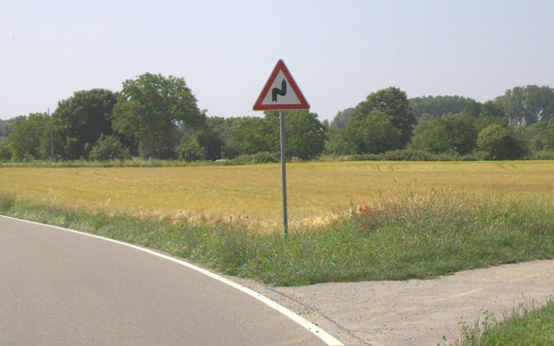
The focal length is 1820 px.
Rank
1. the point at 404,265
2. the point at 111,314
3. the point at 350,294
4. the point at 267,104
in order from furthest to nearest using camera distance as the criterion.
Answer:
the point at 267,104 → the point at 404,265 → the point at 350,294 → the point at 111,314

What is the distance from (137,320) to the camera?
17070 mm

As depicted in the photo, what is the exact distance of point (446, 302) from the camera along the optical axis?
17.9 meters

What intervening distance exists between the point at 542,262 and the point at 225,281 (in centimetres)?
393

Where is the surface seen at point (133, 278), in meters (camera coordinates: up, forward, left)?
(-1.35, 23.31, 1.83)

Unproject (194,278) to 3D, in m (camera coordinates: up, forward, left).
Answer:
(-1.32, 22.99, 1.05)

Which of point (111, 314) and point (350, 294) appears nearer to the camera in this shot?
point (111, 314)

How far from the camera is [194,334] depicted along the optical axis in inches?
610

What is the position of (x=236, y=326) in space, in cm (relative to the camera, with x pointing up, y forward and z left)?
(-136, 1622, 36)

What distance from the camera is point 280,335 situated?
1533 cm

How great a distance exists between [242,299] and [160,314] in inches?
78.0

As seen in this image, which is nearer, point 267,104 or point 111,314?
point 111,314

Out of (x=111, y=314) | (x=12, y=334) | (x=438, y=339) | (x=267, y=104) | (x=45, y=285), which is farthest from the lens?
(x=267, y=104)

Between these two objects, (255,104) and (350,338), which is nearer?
(350,338)

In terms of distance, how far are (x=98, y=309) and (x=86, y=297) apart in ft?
5.98

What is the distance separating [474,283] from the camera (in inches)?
774

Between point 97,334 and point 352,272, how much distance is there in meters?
5.66

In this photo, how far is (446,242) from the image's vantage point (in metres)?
22.2

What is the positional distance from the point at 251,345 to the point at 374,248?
25.7 ft

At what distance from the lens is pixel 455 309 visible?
17121 mm

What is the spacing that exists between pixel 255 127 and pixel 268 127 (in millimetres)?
230

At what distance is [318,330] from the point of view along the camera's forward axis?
15774mm

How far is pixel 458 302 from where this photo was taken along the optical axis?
17.8m
